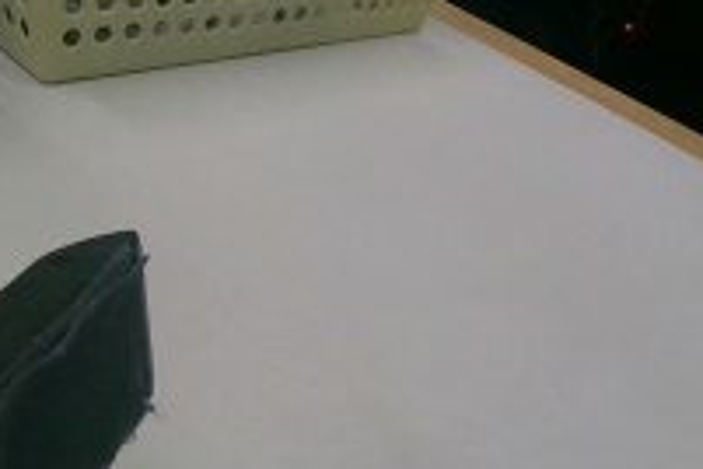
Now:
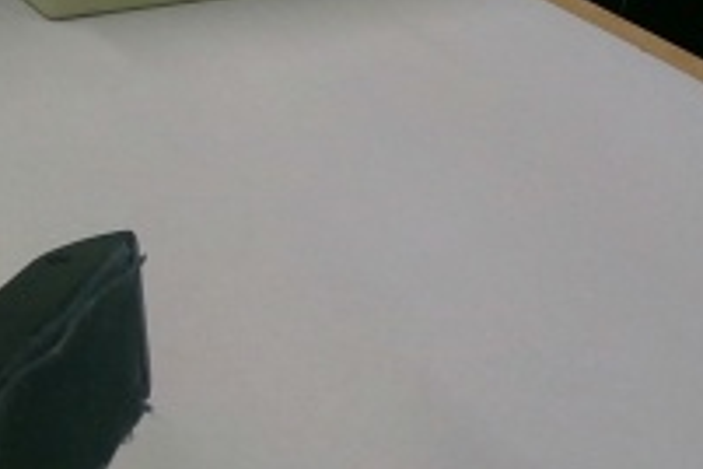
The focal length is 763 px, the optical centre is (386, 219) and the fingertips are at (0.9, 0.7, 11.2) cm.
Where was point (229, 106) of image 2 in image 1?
[218, 169]
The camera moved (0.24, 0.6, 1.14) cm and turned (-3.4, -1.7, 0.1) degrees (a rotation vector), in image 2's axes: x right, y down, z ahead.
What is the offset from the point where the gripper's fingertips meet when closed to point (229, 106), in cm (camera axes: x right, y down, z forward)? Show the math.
Same point in image 1: (218, 169)
Lens distortion: small
With the camera's turn undone = (218, 169) rotated by (3.4, 1.7, -0.1) degrees = (241, 124)
Shift in y = 124 - 106 = 18 px
Pixels from centre = 124 - 219 = -95 px
Depth = (focal length × move down - pixels from centre × move ahead) / shift = (763 × 0.6 - (-95) × 1.14) / 18 = (457.8 - (-108.3)) / 18 = 566.1 / 18 = 31.5 cm
Right of the camera = (x - centre x) × depth / focal length = (229 - 386) × 31.5 / 763 = -6.5 cm
Down from the camera = (y - centre y) × depth / focal length = (106 - 219) × 31.5 / 763 = -4.7 cm
Offset = (right, down, depth) - fingertips = (-6.5, -4.7, 31.5) - (0.9, 0.7, 11.2) = (-7.4, -5.4, 20.3) cm
Would the fingertips close on that exact spot? no
